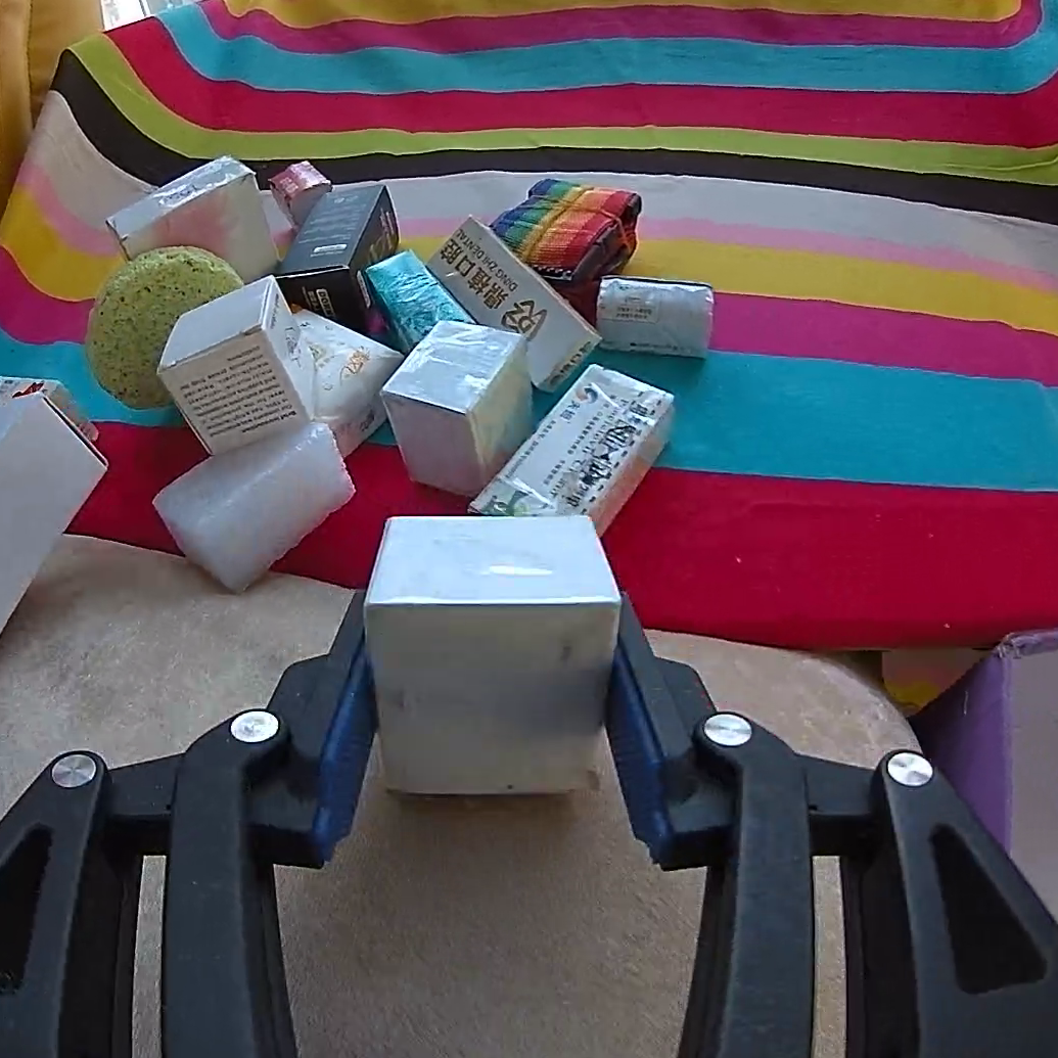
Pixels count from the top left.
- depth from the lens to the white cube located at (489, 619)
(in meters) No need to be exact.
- 0.09m
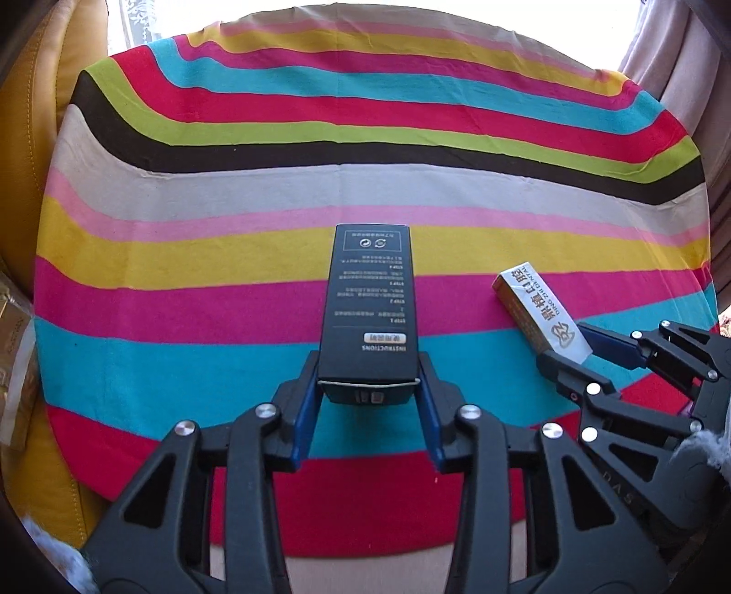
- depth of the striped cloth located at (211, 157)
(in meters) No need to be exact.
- 0.23m
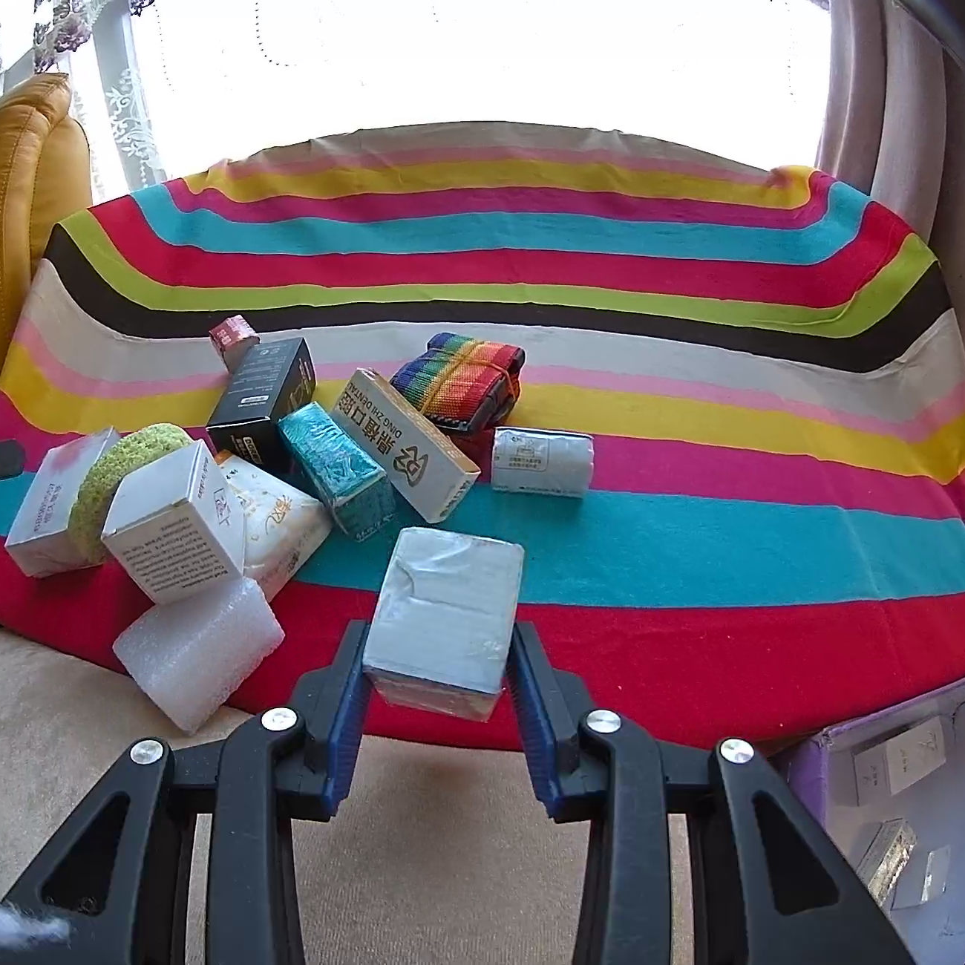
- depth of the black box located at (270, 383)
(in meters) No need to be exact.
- 0.23m
